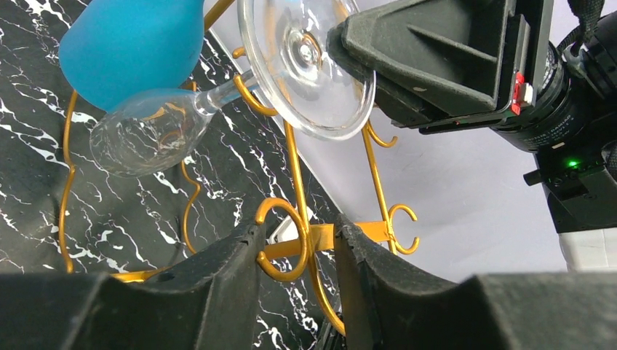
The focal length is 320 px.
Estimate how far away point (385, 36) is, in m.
0.13
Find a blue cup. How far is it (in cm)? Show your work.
Location: (132, 43)
Edges: (59, 55), (198, 55)
Apparent span = 198 - 59 = 139 px
Actual span ≈ 9.9 cm
Distance = focal length × actual span / apparent span = 320 × 9.9 / 139 = 22.8 cm
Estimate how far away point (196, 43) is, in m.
0.24
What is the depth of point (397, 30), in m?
0.13
